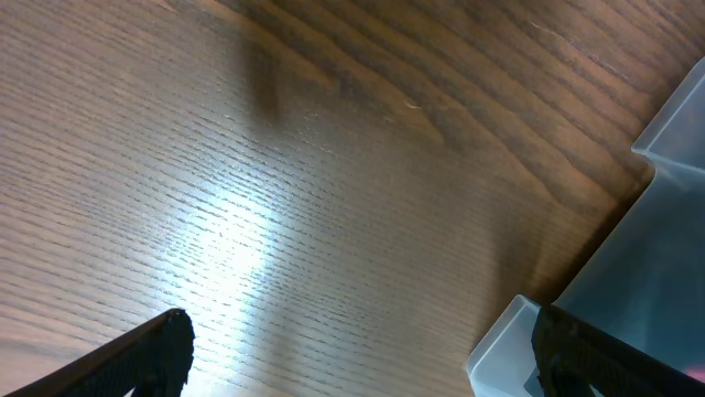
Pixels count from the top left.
Query: How far away does pixel (258, 107) sit from the point where this was shot? Give it in centimetres. Use a full sentence.
Result: Seen from the camera, pixel (258, 107) lies at a depth of 16.5 cm.
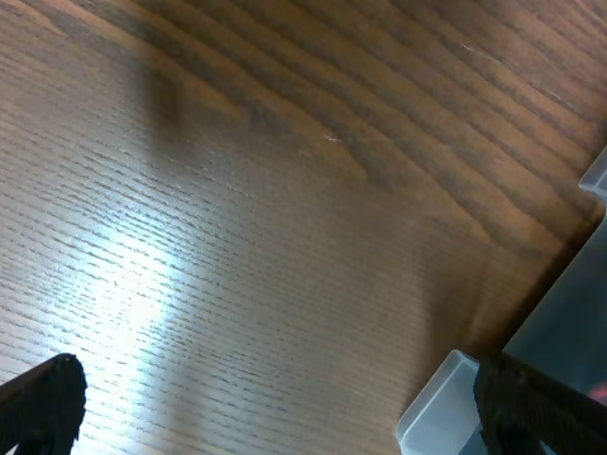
Query: How far away does pixel (4, 190) sit from the point where this was shot? Give it in centimetres. Use a full sentence.
Result: Seen from the camera, pixel (4, 190) lies at a depth of 15.6 cm.
